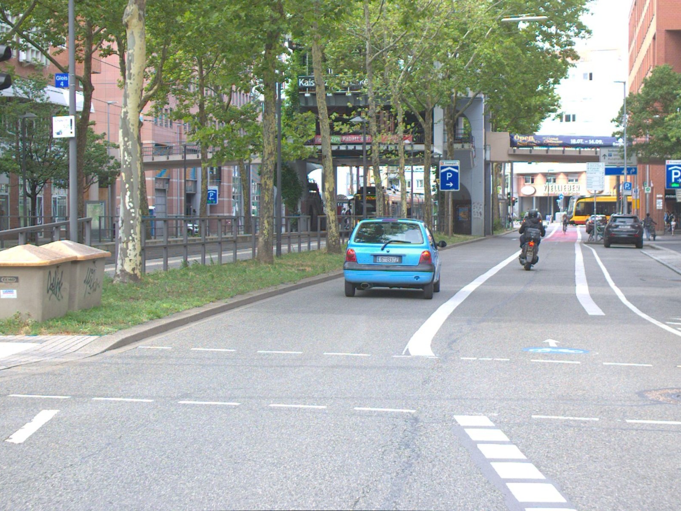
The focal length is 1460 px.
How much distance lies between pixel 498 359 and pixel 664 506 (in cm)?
743

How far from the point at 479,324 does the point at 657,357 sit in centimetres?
435

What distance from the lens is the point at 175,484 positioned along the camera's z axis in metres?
8.22

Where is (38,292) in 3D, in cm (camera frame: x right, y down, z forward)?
(-356, 43, 1708)

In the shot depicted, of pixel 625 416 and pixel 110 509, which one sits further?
pixel 625 416

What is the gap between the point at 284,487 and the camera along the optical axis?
321 inches

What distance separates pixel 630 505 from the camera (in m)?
7.77

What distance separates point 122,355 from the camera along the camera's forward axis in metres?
14.9

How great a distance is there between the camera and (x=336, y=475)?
8558 mm

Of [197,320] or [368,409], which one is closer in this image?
[368,409]

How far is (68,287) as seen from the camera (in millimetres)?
17615

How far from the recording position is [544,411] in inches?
450

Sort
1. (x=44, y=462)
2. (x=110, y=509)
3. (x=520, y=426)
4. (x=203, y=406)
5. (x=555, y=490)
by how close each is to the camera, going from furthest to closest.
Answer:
(x=203, y=406) > (x=520, y=426) > (x=44, y=462) > (x=555, y=490) > (x=110, y=509)

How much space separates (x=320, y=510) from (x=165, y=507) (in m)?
0.80

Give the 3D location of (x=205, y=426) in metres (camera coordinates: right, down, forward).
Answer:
(-0.95, 1.20, 10.26)

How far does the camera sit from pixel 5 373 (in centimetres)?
1316

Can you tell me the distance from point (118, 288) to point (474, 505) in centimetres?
1482

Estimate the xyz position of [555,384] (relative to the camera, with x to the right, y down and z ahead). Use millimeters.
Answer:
(1937, 1155, 13179)

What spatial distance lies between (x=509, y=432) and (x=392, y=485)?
7.06ft

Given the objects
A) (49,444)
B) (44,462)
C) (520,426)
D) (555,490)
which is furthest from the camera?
(520,426)

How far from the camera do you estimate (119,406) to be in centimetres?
1113

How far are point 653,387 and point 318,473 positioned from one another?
5.35m

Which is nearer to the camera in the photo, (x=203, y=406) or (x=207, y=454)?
(x=207, y=454)
